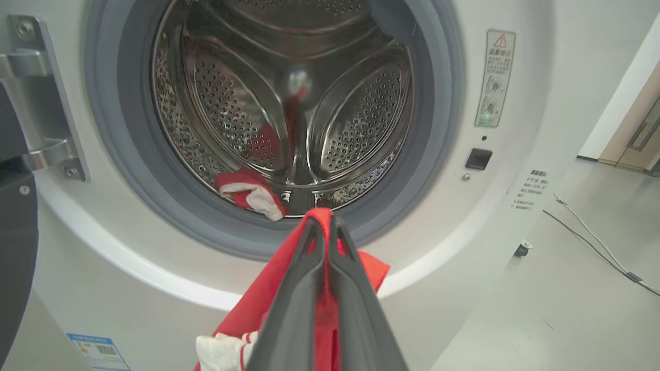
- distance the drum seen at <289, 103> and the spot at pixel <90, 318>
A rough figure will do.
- My estimate is 48 centimetres.
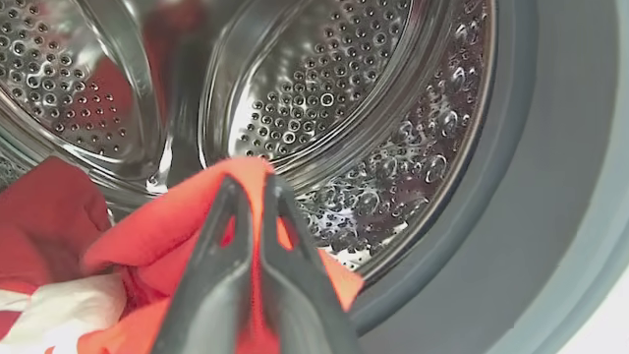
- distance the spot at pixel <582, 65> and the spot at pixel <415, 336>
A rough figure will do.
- My estimate is 10 centimetres.
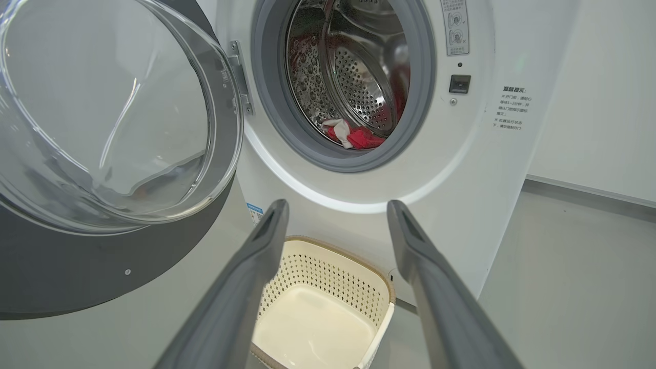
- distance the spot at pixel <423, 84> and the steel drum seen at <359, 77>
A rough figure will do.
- My estimate is 46 centimetres.
